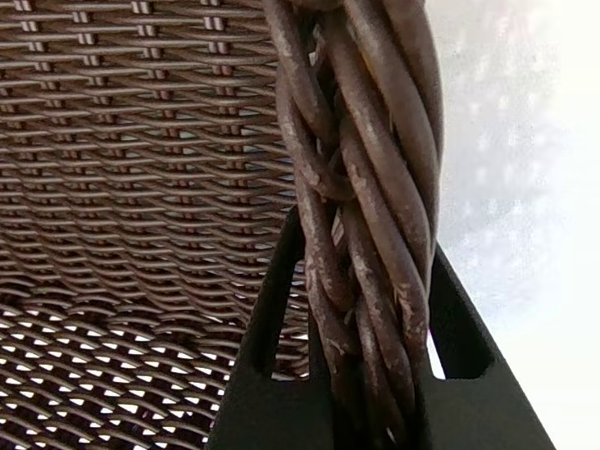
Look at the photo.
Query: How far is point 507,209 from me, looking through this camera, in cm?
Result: 22.4 centimeters
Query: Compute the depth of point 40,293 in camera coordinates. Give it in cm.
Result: 22.7 centimeters
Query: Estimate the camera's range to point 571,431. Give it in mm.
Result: 268 millimeters
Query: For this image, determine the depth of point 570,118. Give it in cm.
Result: 20.1 centimeters
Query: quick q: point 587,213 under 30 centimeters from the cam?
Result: yes
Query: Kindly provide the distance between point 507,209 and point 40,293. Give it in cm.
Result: 20.3 centimeters
